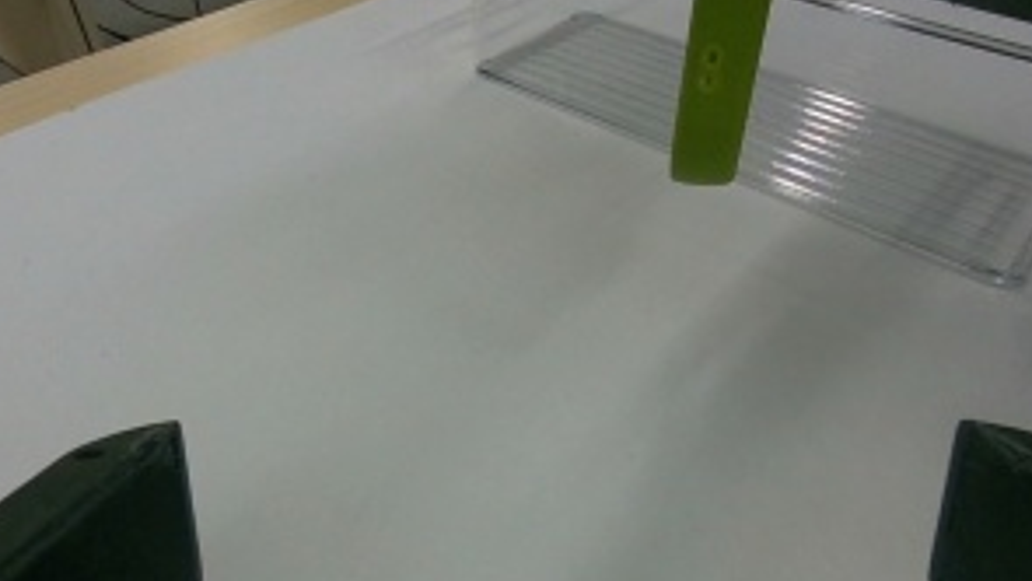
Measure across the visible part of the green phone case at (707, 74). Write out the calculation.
Actual size ≈ 1.5 cm
Edges: (682, 70), (755, 82)
Size in the image = √((755 - 682)² + (82 - 70)²) = 74 px
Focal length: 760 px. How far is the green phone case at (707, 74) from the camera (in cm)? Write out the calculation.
Depth = focal length · actual size / size in the image = 760 · 1.5 / 74 = 15.4 cm
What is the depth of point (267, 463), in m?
0.21
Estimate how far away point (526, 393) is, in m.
0.23
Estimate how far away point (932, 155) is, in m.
0.31
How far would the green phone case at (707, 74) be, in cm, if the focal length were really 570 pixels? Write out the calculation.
Depth = focal length · actual size / size in the image = 570 · 1.5 / 74 = 11.6 cm
